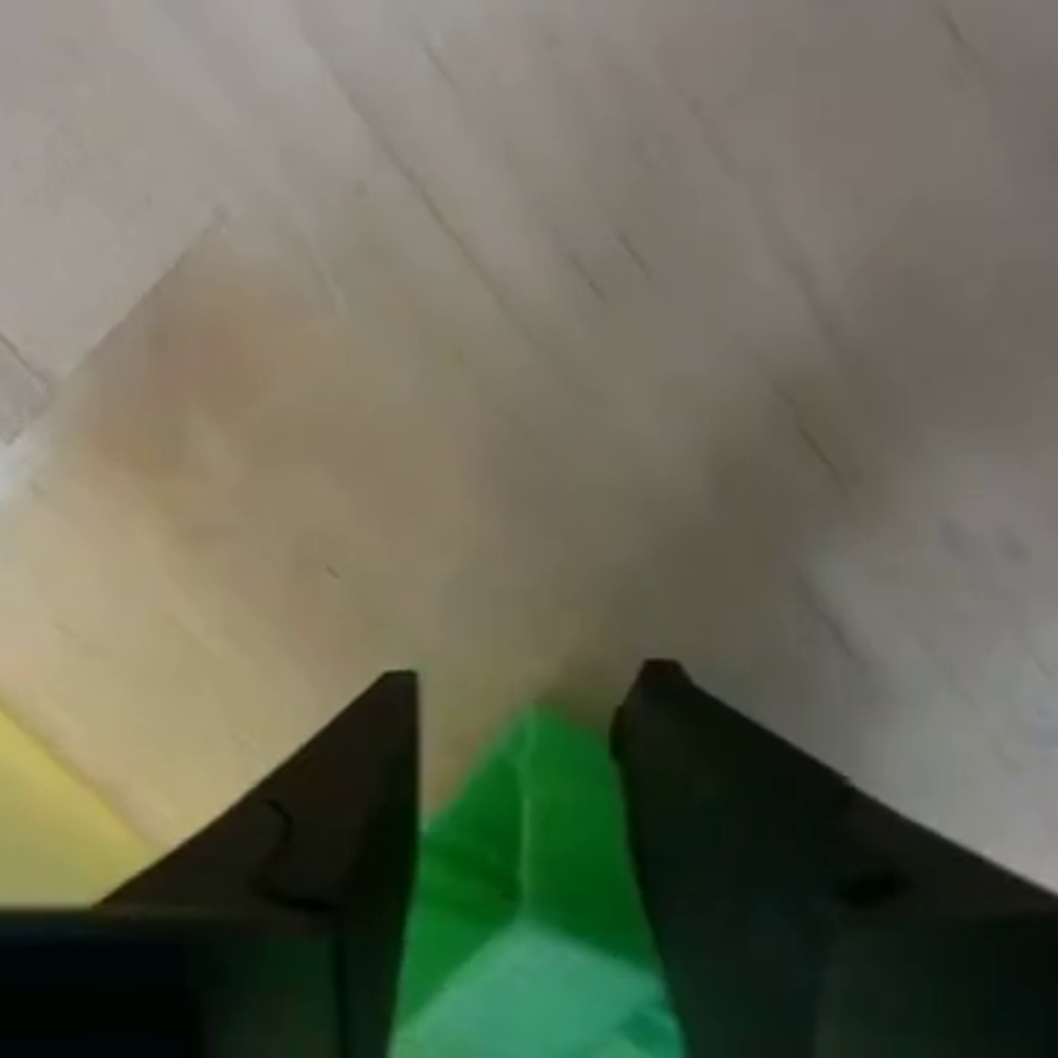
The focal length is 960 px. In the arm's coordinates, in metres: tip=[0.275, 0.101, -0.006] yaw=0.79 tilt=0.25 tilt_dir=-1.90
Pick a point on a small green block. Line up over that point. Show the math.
Small green block: pixel (530, 880)
Spot straight below the gripper: (524, 672)
Offset right in the picture ≈ 0.005 m
Offset up in the picture ≈ -0.004 m
Picture right, in the arm's axes = (cos(yaw), sin(yaw)) = (cos(0.79), sin(0.79)) = (0.704, 0.710)
Picture up, in the arm's axes = (-sin(yaw), cos(yaw)) = (-0.710, 0.704)
Move = offset right * picture right + offset up * picture up = 0.005 * (0.704, 0.710) + (-0.004) * (-0.710, 0.704) = (0.006, 0.001) m
New position = tip + move = (0.275, 0.101) + (0.006, 0.001) = (0.281, 0.102) m
Length of the move = sqrt(0.006^2 + 0.001^2) = 0.006 m
Lined up to begin with (within 0.02 m)? 0.006 < 0.02, so yes
